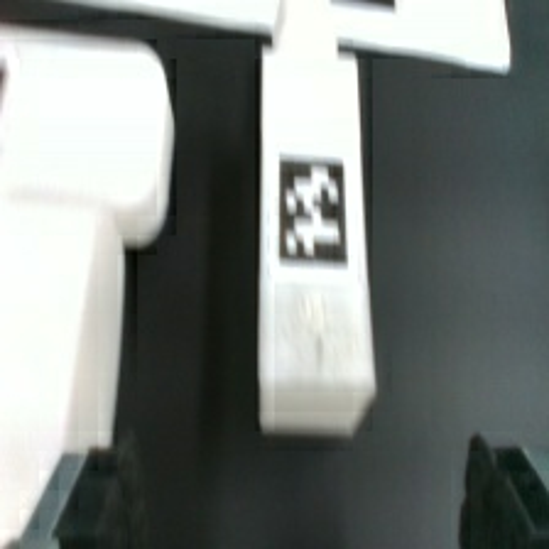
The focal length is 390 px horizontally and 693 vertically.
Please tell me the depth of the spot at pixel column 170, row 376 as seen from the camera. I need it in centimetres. Approx. 12.9 cm.
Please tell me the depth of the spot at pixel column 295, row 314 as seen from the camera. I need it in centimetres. Approx. 10.6 cm.
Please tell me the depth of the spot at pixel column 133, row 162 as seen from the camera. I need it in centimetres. Approx. 12.3 cm.
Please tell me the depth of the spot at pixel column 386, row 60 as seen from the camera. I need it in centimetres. Approx. 16.4 cm.
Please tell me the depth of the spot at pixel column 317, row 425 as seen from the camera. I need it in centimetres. Approx. 12.3 cm.
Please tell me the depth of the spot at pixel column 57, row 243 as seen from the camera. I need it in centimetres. Approx. 10.9 cm.
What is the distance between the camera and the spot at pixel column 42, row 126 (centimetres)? Approx. 12.4 cm.
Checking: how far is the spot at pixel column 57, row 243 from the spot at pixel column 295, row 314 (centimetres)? Approx. 6.8 cm.
